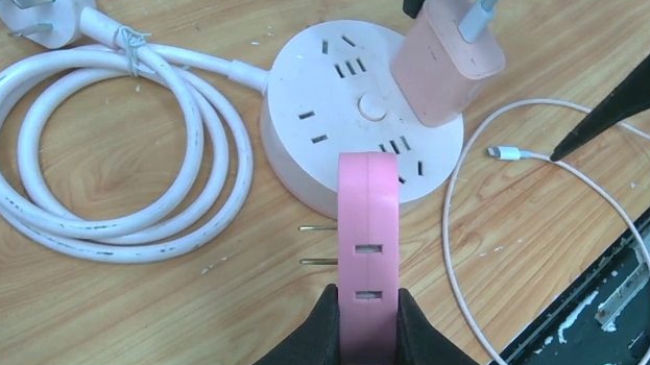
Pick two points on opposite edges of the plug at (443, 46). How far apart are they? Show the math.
Real size ≈ 4.1 cm
Opposite edges: (416, 20), (485, 86)
Apparent size = √((485 − 416)² + (86 − 20)²) = 95 px
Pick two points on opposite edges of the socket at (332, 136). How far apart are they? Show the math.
Real size ≈ 7.4 cm
Opposite edges: (279, 176), (399, 88)
Apparent size = √((399 − 279)² + (176 − 88)²) = 149 px
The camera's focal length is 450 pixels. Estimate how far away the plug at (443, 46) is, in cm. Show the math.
Distance = focal length × real size ÷ apparent size = 450 × 4.1 ÷ 95 = 19.4 cm
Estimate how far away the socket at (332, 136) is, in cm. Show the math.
Distance = focal length × real size ÷ apparent size = 450 × 7.4 ÷ 149 = 22.3 cm
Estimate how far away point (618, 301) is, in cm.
27.6
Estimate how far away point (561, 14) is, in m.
0.335
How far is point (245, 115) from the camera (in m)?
0.226
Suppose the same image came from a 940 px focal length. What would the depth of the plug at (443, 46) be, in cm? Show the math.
Distance = focal length × real size ÷ apparent size = 940 × 4.1 ÷ 95 = 40.6 cm
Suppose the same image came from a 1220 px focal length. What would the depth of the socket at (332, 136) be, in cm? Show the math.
Distance = focal length × real size ÷ apparent size = 1220 × 7.4 ÷ 149 = 60.6 cm
